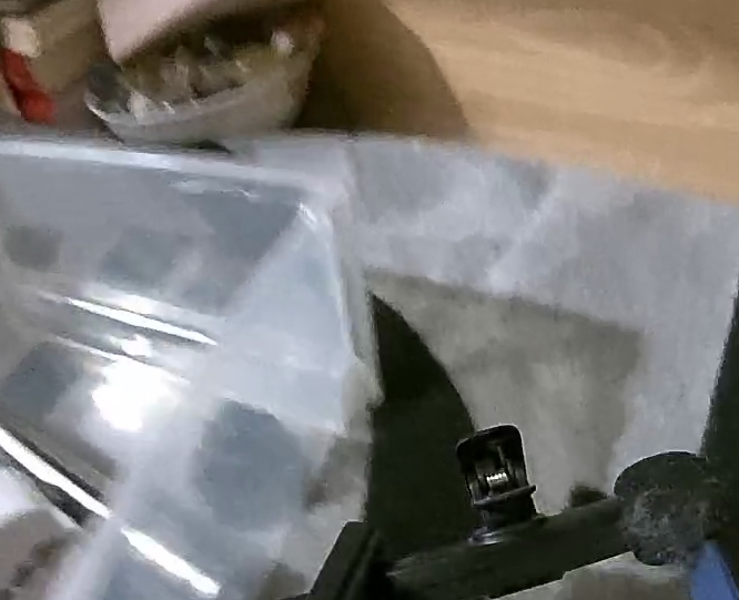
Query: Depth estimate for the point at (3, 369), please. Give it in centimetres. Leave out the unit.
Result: 23
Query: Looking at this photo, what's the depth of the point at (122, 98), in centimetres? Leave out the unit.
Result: 28
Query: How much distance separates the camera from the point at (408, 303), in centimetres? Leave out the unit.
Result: 22
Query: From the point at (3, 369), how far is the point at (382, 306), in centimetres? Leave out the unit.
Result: 15
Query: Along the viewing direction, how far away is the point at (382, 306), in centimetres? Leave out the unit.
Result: 22
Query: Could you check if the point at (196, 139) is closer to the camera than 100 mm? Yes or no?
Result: No.
